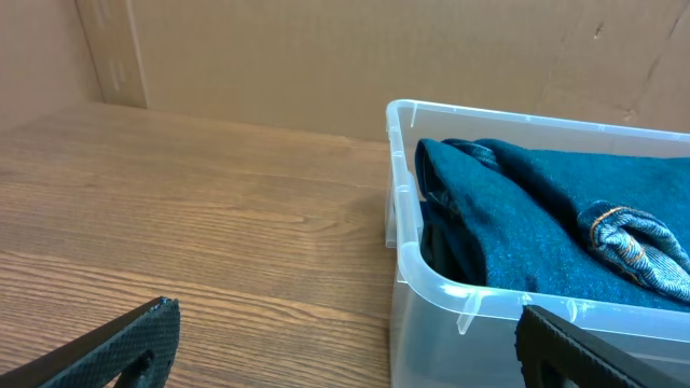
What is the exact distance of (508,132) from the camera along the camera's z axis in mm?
377

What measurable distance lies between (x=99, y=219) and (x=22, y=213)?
0.080 metres

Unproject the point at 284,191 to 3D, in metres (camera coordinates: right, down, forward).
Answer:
(-0.081, -0.005, 0.453)

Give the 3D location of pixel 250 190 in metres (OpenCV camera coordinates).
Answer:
(-0.123, -0.006, 0.448)

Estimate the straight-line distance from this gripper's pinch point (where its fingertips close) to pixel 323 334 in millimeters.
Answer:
200

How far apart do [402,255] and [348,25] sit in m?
0.471

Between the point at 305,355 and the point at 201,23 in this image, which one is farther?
the point at 201,23

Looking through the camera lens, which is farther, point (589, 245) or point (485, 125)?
point (485, 125)

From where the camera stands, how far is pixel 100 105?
2.111ft

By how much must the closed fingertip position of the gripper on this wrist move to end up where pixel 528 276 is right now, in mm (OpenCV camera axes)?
(90, 6, 74)

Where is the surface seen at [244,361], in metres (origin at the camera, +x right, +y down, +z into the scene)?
(-0.074, 0.121, 0.253)

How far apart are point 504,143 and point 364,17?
338 mm

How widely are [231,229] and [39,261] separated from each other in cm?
16.9

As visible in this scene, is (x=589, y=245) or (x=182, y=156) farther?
(x=182, y=156)

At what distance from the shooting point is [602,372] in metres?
0.064

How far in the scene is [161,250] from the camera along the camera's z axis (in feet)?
1.118

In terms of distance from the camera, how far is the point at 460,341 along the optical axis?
0.573 ft

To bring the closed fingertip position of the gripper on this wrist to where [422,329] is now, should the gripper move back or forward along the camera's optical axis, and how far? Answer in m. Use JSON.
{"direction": "forward", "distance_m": 0.089}

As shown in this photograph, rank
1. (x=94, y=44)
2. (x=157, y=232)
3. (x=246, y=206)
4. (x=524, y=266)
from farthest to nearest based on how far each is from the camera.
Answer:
(x=94, y=44)
(x=246, y=206)
(x=157, y=232)
(x=524, y=266)

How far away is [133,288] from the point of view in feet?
0.980

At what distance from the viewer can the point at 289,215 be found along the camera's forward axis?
1.347 ft

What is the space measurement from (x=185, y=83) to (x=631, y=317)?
67.6cm

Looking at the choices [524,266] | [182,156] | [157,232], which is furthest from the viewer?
[182,156]

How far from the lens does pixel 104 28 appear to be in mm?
599

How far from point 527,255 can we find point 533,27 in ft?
1.563

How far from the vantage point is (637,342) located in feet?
0.502

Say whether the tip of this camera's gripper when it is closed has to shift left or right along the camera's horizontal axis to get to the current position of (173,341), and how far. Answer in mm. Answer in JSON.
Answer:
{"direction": "left", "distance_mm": 46}
